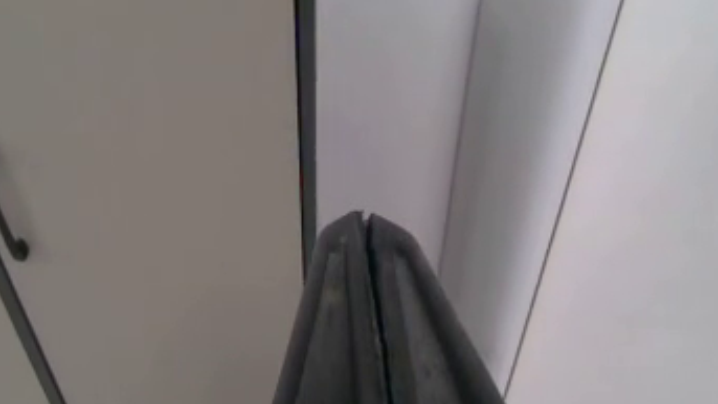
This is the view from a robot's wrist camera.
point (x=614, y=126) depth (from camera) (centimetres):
52
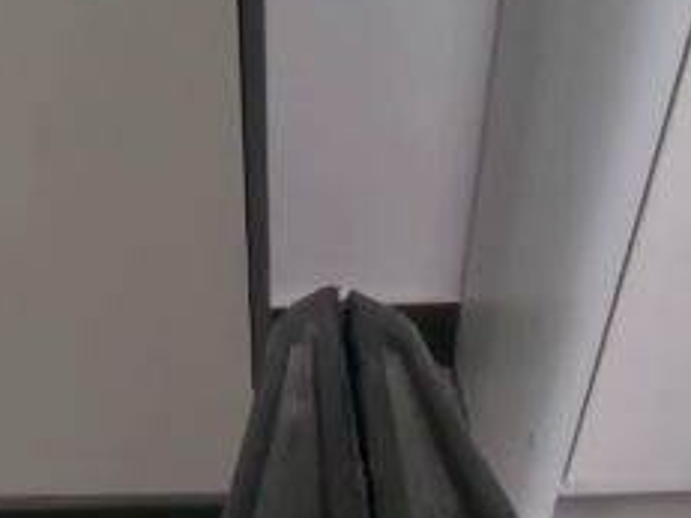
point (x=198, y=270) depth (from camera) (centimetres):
52
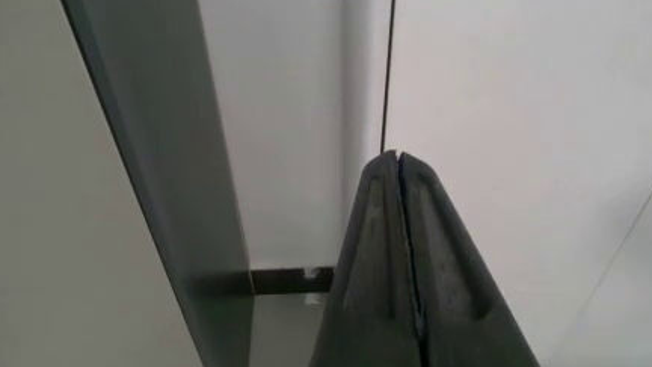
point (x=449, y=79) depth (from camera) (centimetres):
35
